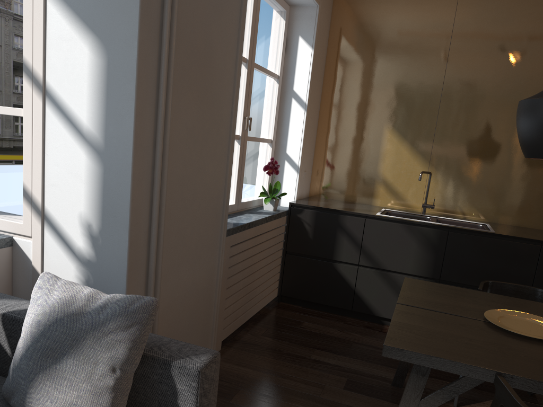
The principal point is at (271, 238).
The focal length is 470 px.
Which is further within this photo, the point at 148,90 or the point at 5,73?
the point at 5,73

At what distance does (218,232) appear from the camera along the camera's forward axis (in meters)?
2.76

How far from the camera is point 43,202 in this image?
206cm

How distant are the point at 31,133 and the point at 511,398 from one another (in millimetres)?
2099

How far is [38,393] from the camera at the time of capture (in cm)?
139

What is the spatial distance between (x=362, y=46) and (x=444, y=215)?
5.53 feet

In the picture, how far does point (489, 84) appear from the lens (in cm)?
392

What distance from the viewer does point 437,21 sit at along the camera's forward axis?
397 cm

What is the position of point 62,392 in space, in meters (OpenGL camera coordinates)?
(-0.61, -0.45, -1.37)

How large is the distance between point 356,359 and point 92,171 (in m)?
2.09

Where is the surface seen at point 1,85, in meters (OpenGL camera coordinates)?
(-26.96, 15.37, -46.88)

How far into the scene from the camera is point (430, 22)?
3994 mm

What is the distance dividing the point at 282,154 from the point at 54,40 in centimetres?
242

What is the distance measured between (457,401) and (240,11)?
249cm

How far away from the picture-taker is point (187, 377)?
58.0 inches

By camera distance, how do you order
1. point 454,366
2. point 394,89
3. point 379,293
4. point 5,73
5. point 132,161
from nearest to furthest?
point 454,366, point 132,161, point 379,293, point 394,89, point 5,73

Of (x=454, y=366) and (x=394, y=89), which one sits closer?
(x=454, y=366)

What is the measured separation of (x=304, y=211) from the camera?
3.89 meters

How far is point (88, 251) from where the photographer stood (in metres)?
2.02

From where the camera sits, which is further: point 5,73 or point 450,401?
point 5,73

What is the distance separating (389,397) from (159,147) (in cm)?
188

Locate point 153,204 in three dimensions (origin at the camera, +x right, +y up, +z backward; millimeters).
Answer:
(-511, 147, -2030)

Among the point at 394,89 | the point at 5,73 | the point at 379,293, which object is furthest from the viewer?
the point at 5,73
